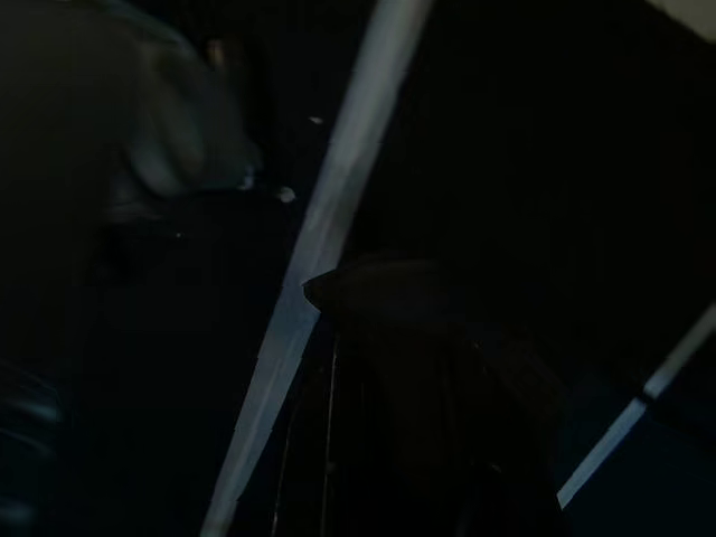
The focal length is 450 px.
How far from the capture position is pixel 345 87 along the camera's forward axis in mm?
556

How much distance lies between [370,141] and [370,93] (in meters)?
0.06

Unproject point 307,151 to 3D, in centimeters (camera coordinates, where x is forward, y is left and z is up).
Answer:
(57.2, 6.2, 13.8)

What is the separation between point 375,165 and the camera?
1.928 feet

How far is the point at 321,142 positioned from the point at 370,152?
6.4 cm

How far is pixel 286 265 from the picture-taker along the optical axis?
614 mm

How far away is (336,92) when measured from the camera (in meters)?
0.56

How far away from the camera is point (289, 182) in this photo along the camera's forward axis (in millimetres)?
580

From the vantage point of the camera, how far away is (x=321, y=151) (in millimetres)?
575

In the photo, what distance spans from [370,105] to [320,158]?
0.09 metres

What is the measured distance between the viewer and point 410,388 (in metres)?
0.07

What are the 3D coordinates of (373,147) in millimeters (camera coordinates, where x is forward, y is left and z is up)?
(581, -21, 146)

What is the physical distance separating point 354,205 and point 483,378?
1.749ft

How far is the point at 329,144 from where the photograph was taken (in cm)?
57.4

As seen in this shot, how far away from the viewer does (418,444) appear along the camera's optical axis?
0.229ft

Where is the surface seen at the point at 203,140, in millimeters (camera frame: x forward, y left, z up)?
(260, 88, 69)

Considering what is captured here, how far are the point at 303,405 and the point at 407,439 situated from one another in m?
0.02
